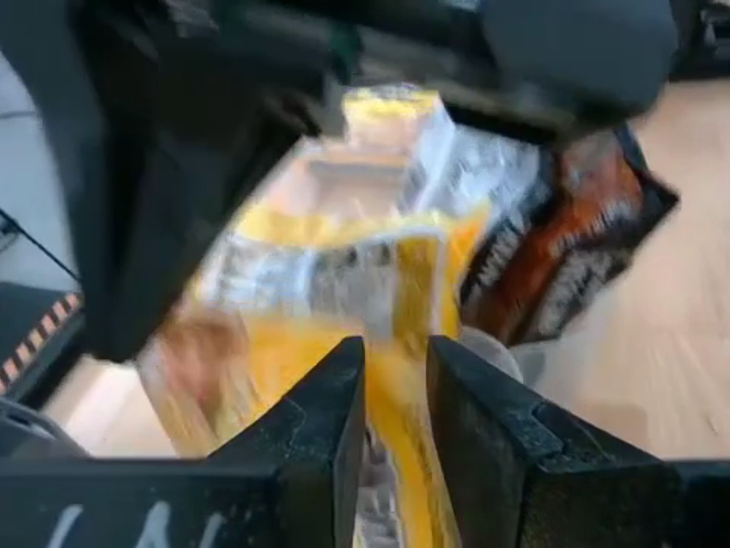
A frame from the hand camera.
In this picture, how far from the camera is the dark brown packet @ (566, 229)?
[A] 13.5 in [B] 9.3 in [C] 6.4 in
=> [C]
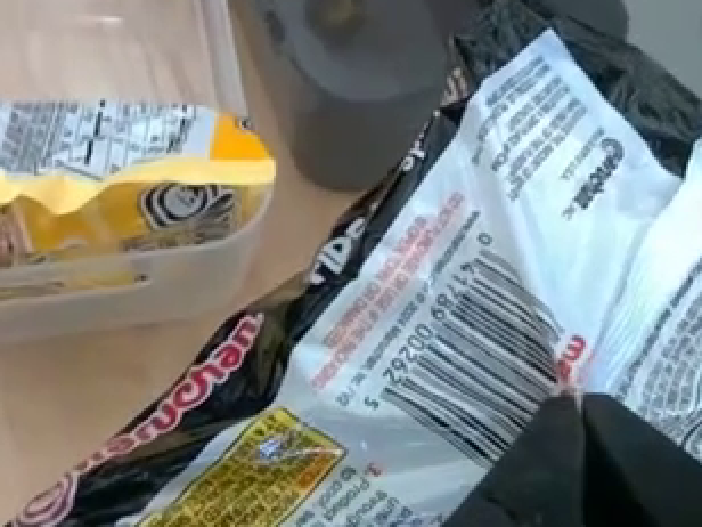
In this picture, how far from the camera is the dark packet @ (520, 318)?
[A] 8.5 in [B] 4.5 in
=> [B]
